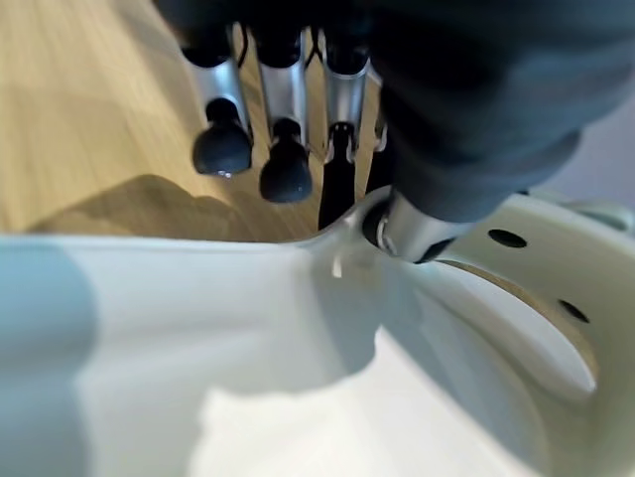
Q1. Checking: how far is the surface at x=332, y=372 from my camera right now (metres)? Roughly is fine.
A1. approx. 0.13 meters

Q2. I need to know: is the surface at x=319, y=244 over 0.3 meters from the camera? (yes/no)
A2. no

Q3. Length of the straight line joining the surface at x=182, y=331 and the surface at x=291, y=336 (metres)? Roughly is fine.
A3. approx. 0.04 meters

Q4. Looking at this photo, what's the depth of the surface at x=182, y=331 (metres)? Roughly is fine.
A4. approx. 0.12 meters

